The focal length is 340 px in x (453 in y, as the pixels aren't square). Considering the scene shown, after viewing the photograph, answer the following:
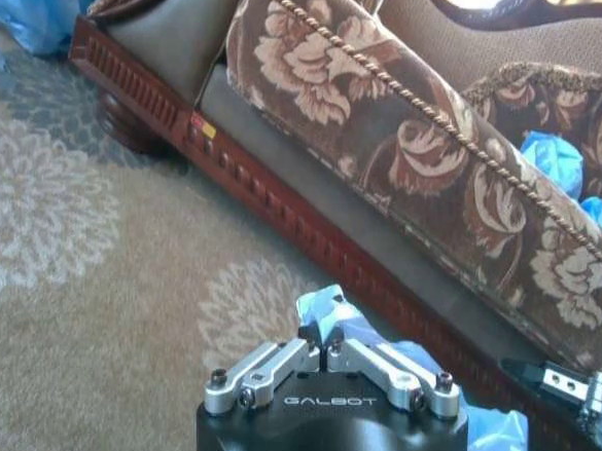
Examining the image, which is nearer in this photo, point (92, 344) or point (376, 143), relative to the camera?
point (92, 344)

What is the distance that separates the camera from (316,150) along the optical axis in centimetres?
63.3

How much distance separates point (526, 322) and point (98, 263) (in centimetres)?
80.4

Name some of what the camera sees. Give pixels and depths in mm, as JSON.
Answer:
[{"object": "garbage bag", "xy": [323, 308], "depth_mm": 205}]

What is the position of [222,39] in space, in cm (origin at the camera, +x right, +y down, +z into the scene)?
(-15.6, -27.9, 66.5)

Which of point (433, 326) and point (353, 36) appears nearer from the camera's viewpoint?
point (353, 36)

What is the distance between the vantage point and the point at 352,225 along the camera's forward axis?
753mm

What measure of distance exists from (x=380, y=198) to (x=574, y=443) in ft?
2.399

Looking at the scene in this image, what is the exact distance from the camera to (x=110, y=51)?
687 millimetres

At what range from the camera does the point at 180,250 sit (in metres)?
0.674

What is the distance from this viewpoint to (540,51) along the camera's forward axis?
136.0 centimetres

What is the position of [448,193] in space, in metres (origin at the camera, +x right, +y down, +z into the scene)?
(0.276, -0.045, 0.625)

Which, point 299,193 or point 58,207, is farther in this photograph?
point 299,193

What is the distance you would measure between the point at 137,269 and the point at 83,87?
47.4 cm

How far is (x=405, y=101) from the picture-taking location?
600 millimetres

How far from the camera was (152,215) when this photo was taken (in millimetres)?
692

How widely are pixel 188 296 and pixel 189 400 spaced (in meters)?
0.159

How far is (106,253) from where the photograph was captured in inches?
22.28
